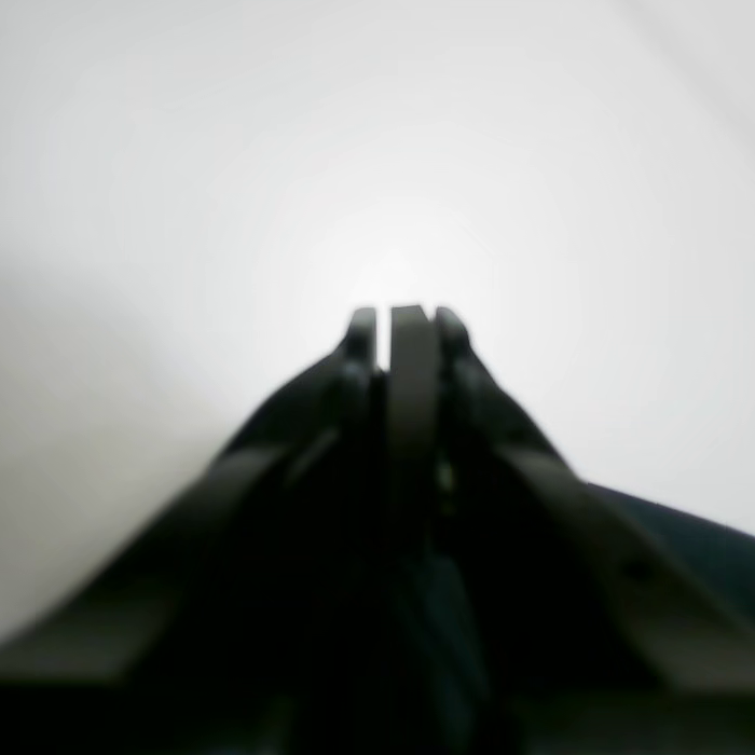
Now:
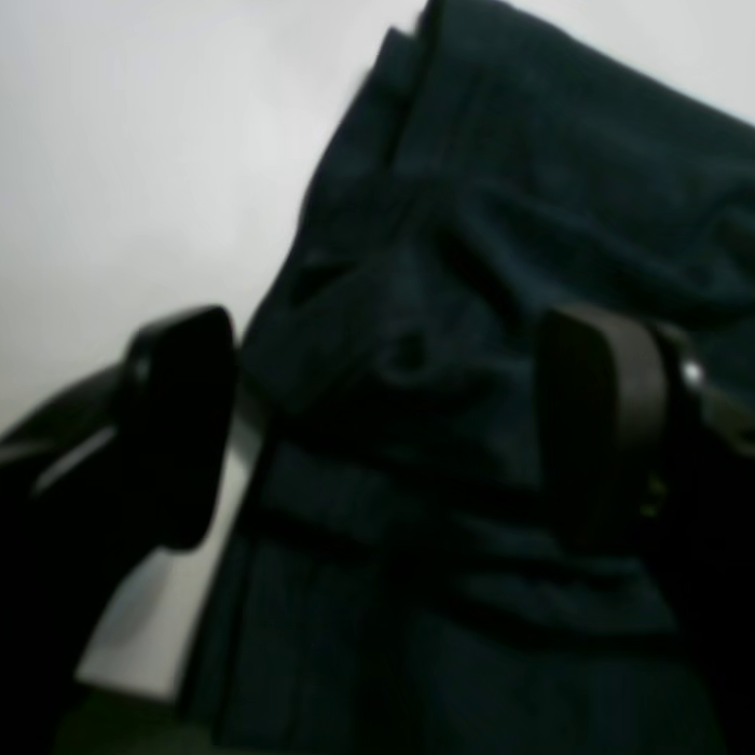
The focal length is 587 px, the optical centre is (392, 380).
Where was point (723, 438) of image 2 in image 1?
on the gripper
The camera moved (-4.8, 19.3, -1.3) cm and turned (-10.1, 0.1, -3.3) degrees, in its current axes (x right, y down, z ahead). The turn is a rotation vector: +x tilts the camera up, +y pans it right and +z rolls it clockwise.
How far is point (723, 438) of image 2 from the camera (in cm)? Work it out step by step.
In image 1: it moves with the camera, so can't triangulate
Estimated depth ≈ 7.3 cm
